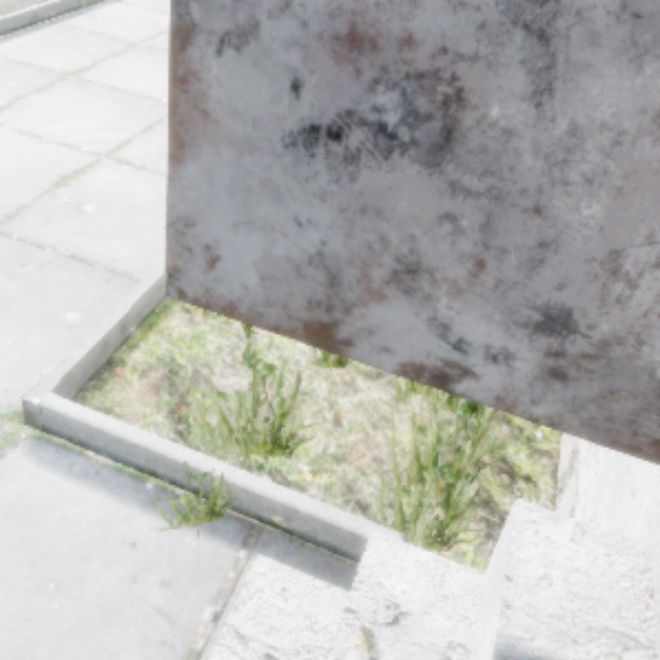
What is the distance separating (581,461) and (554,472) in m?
0.39

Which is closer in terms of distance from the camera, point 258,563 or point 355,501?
point 258,563

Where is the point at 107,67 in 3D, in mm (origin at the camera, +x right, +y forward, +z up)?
(-1858, 5606, 2194)

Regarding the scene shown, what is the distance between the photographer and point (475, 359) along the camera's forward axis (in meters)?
1.44

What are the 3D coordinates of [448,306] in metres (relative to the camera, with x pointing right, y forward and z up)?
(0.23, 1.39, 0.05)

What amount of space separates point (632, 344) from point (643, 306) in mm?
84

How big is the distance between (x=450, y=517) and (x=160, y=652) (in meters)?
1.01

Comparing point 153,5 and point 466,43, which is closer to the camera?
point 466,43

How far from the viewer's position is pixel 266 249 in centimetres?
145

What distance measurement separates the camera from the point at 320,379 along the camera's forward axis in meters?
3.22

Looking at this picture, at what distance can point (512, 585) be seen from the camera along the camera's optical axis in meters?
1.56

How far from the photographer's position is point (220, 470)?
261 centimetres

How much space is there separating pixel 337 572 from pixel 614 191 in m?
1.79

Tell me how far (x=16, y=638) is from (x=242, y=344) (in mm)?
1453

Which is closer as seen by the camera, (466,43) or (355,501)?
(466,43)

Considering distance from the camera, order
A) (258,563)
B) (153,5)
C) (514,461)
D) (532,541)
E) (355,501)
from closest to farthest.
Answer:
(532,541)
(258,563)
(355,501)
(514,461)
(153,5)

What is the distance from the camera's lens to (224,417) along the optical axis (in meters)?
2.74

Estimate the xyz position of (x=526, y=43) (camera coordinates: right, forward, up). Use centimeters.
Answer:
(30, 104, 45)

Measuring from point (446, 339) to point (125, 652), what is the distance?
149 cm

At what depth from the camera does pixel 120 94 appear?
5.24 meters

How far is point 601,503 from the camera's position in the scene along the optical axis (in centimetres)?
220

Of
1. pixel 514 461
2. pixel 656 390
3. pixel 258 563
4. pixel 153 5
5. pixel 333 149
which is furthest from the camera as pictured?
pixel 153 5

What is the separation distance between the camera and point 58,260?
360 centimetres
